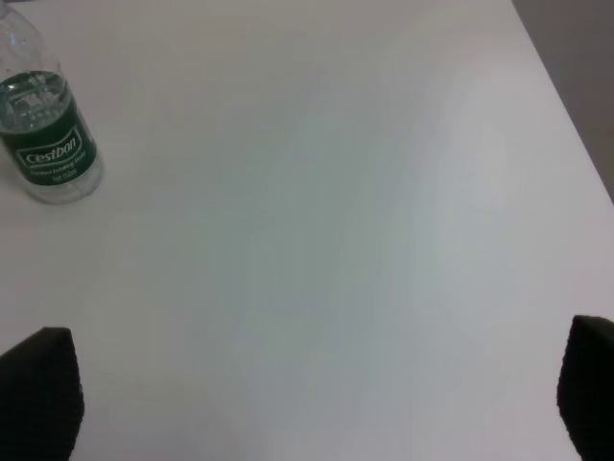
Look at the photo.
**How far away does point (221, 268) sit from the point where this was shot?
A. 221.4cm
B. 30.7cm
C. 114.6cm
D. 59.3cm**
B

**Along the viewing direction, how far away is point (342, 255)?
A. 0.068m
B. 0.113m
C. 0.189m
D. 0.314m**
D

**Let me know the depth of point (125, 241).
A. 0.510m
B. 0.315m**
B

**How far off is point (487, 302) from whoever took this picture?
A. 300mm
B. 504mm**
A

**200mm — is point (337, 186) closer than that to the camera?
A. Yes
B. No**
B

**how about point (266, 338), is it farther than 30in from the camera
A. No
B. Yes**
A

